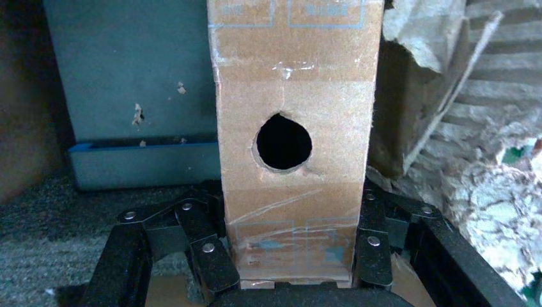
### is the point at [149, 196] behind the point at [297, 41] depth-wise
yep

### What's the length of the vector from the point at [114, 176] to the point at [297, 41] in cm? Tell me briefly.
About 22.3 cm apart.

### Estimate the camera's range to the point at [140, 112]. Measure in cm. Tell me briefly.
About 23.4 cm.

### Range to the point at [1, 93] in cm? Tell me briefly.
The camera is 20.5 cm from the point at [1, 93].

